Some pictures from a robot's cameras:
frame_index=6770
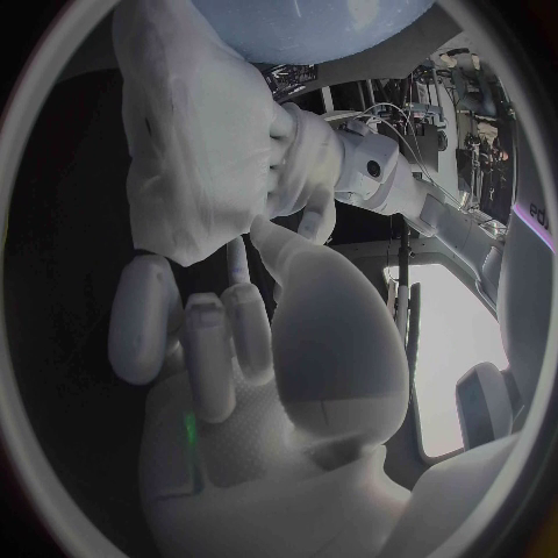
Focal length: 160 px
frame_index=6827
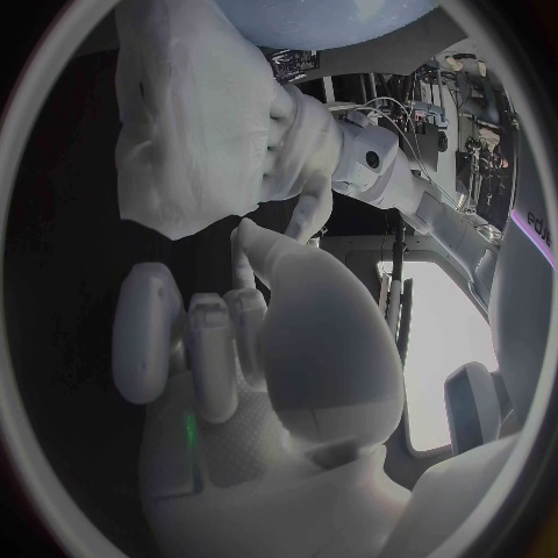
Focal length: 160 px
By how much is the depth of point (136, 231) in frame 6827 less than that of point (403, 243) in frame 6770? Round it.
0.19 meters
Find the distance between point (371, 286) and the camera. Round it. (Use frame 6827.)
1.86 meters
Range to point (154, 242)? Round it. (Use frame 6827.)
0.43 meters
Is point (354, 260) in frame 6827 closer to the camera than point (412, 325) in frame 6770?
Nope
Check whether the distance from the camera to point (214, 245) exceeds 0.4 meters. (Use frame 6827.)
Yep
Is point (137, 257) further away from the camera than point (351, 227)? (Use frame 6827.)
Nope
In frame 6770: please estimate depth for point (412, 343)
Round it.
0.38 meters
